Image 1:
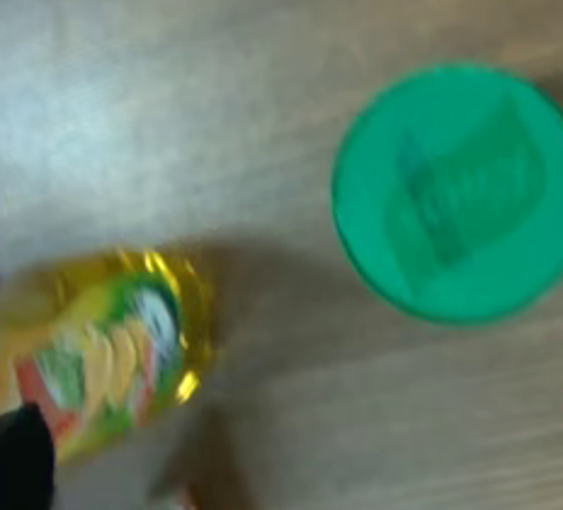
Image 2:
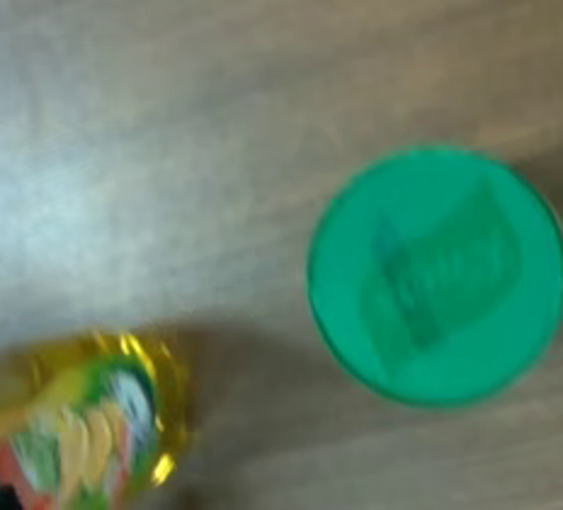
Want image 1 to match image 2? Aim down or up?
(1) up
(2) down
(1) up
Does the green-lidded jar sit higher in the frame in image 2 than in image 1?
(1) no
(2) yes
(1) no
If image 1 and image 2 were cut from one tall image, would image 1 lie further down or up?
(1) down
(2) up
(1) down
